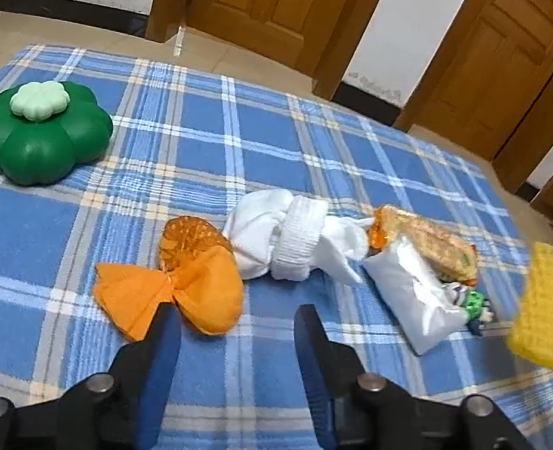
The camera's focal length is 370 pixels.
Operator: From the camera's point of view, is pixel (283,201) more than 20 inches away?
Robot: no
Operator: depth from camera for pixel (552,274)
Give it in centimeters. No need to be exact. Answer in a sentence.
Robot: The range from the camera to pixel (552,274) is 19 centimeters.
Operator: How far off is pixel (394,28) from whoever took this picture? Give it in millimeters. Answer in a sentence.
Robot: The range from the camera to pixel (394,28) is 1452 millimeters.
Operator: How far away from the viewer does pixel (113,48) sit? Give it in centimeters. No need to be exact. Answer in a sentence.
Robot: Relative to the camera, pixel (113,48) sits at a depth of 144 centimeters.
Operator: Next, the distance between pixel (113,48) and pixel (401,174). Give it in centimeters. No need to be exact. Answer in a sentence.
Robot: Measured point to point, pixel (113,48) and pixel (401,174) are 161 centimeters apart.
